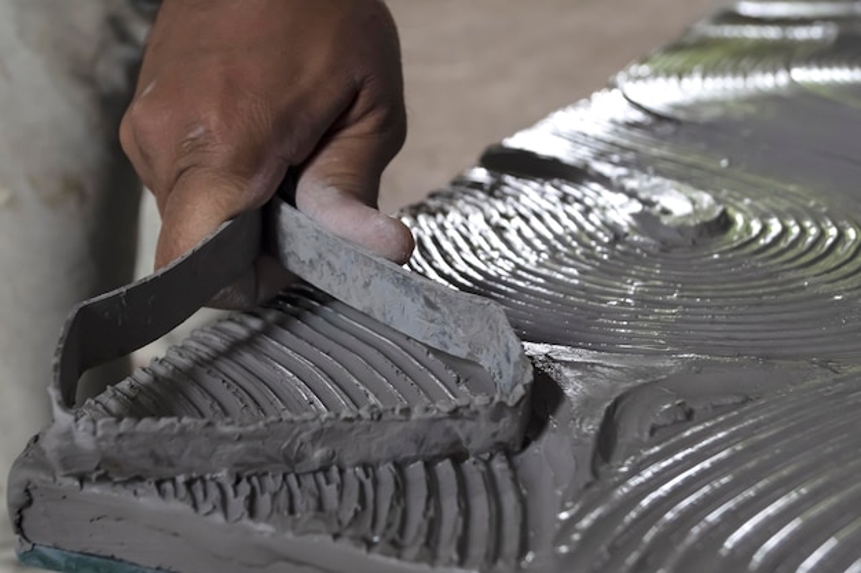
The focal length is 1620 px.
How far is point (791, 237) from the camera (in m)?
0.62
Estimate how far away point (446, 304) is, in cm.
51.8
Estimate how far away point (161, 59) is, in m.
0.61
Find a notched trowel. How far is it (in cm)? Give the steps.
Position in the image: (285, 430)
Edges: (54, 381), (524, 356)
Size in the image = sqrt((524 - 54)^2 + (381 - 356)^2) = 471 px
Real size ≈ 14.5 cm
Depth = focal length * real size / size in the image = 1620 * 14.5 / 471 = 49.9 cm
